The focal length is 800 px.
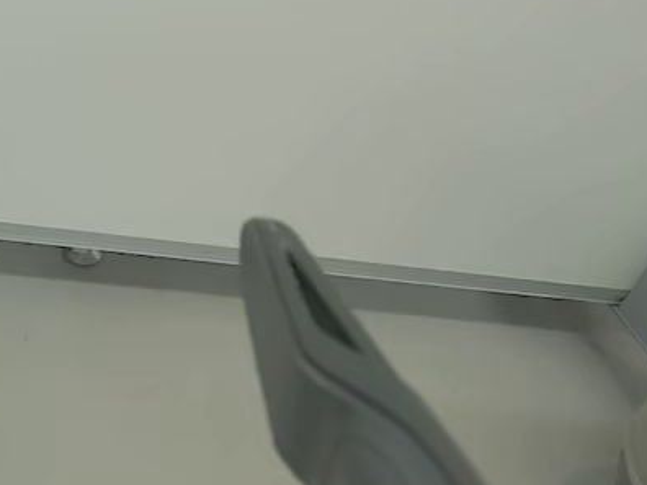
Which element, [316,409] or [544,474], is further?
[544,474]

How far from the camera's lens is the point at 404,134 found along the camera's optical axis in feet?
2.384

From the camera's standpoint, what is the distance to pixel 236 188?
0.713 metres

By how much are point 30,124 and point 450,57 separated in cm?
33.9

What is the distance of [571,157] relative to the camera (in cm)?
79.7

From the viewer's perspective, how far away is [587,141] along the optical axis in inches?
31.08

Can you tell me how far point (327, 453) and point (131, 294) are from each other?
714 mm

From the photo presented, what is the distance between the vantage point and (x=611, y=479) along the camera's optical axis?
0.830 metres

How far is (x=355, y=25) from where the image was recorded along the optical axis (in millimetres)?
643

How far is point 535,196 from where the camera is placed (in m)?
0.818

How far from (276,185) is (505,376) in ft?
1.062

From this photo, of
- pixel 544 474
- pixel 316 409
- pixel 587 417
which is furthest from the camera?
pixel 587 417

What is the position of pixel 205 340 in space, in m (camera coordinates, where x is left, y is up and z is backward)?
(0.108, -0.092, -0.765)

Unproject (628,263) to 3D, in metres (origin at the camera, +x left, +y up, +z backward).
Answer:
(-0.287, -0.018, -0.915)

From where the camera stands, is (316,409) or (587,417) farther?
(587,417)

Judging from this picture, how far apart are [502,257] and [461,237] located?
0.056 m

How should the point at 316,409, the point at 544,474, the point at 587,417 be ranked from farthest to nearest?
the point at 587,417, the point at 544,474, the point at 316,409

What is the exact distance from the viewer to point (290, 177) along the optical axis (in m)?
0.722

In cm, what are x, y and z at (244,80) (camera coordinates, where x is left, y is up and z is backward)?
(6.0, 13.0, -64.4)

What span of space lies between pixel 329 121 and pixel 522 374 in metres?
0.359

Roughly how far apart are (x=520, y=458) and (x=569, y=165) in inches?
10.39

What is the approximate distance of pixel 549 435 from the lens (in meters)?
0.846
